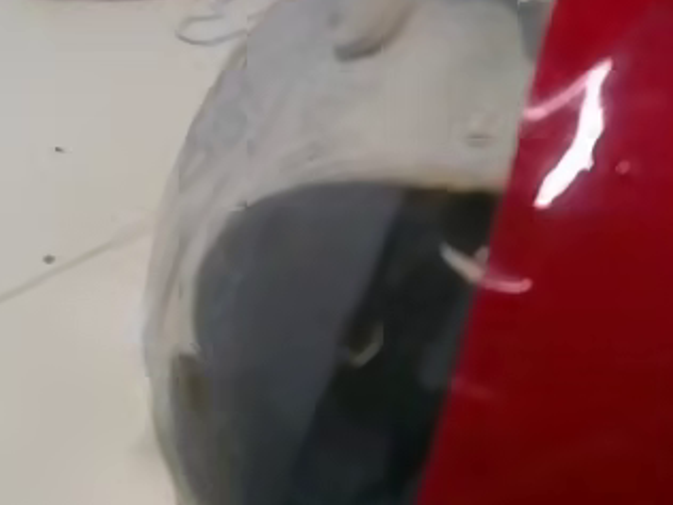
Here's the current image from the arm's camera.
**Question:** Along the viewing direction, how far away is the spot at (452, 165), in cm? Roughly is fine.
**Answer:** About 8cm

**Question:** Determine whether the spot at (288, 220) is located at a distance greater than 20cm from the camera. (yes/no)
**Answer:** No

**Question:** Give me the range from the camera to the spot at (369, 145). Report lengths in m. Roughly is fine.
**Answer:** About 0.08m

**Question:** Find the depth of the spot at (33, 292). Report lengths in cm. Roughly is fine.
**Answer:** About 29cm

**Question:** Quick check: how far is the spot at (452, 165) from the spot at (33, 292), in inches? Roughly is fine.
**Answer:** About 10in

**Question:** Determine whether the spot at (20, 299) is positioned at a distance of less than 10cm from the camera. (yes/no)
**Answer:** No

